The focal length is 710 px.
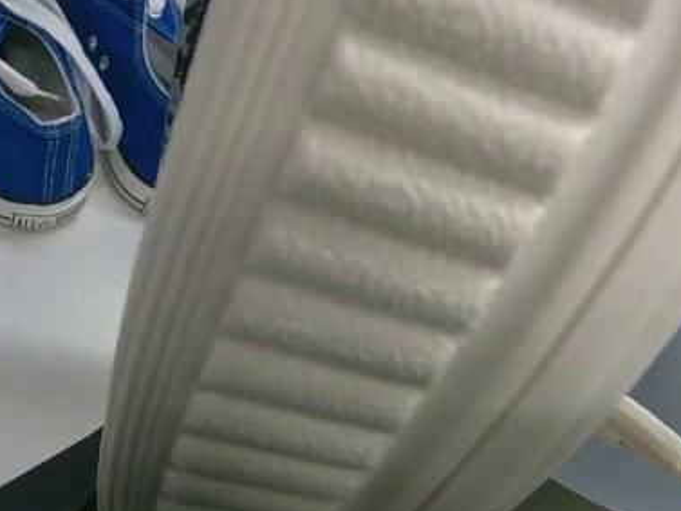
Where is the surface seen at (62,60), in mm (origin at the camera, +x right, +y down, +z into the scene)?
(-138, -97, 346)

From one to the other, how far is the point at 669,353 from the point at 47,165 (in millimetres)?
458

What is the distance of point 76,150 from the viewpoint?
1.103ft

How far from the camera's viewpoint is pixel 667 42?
52 millimetres

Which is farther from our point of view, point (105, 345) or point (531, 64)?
point (105, 345)

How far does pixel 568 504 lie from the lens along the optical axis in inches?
3.17

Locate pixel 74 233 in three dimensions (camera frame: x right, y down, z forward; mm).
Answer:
(-144, -12, 374)

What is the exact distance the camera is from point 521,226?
5.9cm

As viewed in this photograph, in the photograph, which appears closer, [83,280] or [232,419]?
[232,419]

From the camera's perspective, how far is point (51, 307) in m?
0.345

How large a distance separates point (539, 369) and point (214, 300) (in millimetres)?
30

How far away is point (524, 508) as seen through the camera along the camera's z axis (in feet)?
0.257

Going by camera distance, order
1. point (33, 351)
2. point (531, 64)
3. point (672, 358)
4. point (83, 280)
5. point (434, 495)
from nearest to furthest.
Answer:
point (531, 64) → point (434, 495) → point (33, 351) → point (83, 280) → point (672, 358)

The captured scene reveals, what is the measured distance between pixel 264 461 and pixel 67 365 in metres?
0.293

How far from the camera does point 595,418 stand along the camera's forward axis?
0.222 ft

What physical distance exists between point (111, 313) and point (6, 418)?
7.6 cm

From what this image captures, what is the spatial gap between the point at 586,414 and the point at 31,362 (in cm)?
31.2

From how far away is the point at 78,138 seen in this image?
0.333 metres

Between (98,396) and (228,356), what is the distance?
0.971ft

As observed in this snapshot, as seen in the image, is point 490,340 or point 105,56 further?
point 105,56

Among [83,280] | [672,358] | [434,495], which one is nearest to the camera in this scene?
[434,495]

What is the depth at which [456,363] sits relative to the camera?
0.064 metres

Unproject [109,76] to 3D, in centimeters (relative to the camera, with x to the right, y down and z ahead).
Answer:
(-12.4, -9.6, 37.6)
